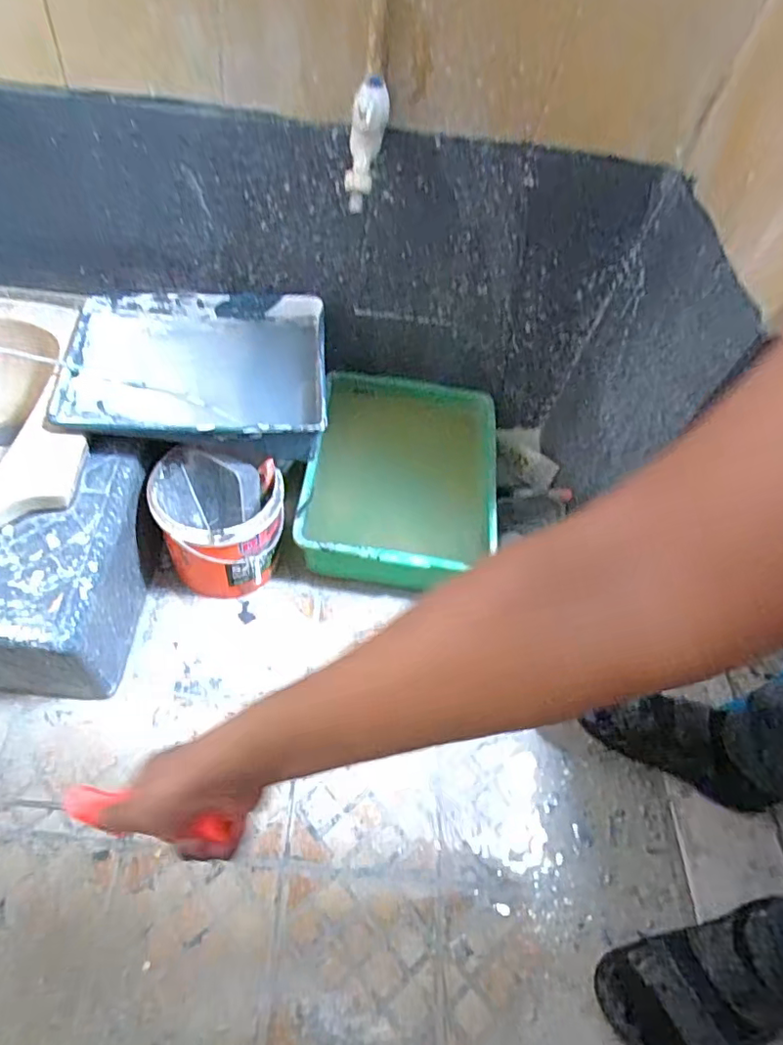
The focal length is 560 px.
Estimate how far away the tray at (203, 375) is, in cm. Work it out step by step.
Opposite edges: (61, 370), (324, 370)
Real span ≈ 38.6 cm
Span in pixels = 324 - 61 = 263 px
Distance = focal length * real span / span in pixels = 560 * 38.6 / 263 = 82.2 cm
